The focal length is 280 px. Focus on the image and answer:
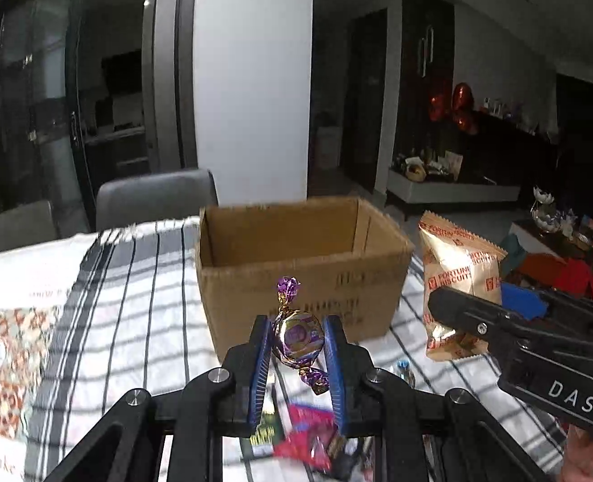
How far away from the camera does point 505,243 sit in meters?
0.486

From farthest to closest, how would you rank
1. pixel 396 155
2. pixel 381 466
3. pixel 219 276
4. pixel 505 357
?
pixel 396 155 → pixel 219 276 → pixel 505 357 → pixel 381 466

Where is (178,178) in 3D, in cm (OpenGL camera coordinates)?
(-32.5, 17.7, -70.8)

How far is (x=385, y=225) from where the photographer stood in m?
0.349

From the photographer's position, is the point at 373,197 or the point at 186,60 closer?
the point at 186,60

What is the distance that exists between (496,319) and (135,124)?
152.10 inches

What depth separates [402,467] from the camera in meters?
0.043

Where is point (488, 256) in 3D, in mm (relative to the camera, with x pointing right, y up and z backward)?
(104, -7, -124)

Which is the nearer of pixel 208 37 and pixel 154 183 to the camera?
pixel 154 183

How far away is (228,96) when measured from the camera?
120.8cm

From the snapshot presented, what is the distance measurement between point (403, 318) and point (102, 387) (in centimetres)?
44.8

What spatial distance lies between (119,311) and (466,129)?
9.088 ft

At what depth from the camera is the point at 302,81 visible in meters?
1.265

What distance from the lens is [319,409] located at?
0.263 m

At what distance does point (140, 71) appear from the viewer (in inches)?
100.51

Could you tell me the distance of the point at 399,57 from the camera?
2.005m

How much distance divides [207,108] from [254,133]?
27.7 cm
